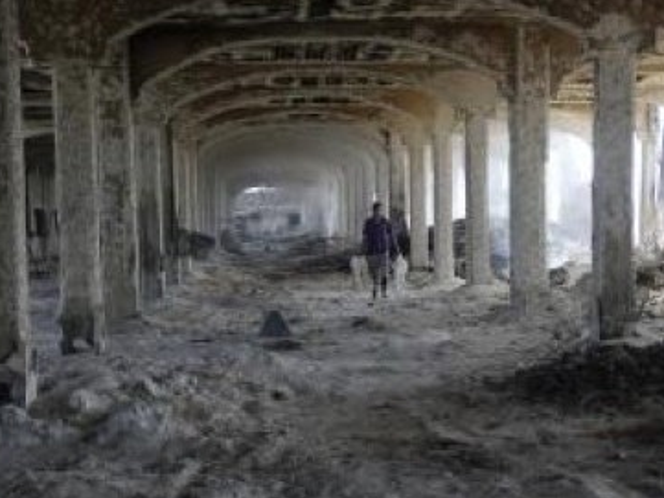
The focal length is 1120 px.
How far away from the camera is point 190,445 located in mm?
7920

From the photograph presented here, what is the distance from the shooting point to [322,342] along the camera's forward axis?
1461 cm

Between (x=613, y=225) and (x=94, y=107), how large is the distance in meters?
6.20

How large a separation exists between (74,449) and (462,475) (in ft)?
9.05

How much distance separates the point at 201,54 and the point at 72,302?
5529 mm

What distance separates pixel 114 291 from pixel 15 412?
725 centimetres

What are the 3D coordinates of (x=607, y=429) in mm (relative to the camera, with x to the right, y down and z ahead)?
(2132, 1394, 8597)

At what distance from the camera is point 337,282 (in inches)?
1074

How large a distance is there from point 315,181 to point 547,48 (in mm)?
45444

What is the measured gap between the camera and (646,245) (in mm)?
28834

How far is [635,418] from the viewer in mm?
8976

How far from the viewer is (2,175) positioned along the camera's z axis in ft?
30.6

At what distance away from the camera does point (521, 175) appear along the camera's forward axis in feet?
54.2

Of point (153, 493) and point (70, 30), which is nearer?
point (153, 493)

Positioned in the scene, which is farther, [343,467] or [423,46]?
[423,46]

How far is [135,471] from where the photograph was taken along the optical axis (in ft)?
23.6

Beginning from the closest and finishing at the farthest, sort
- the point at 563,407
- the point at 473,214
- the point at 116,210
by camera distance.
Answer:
1. the point at 563,407
2. the point at 116,210
3. the point at 473,214

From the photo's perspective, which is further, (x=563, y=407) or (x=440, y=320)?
(x=440, y=320)

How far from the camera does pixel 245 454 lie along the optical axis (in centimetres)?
773

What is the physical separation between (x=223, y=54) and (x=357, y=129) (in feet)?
50.1

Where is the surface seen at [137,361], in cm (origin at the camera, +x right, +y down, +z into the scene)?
(-205, 118, 1174)

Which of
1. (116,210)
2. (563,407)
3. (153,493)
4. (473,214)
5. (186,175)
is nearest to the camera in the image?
(153,493)

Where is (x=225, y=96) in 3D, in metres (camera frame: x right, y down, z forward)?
(-2.40, -3.41, 25.52)
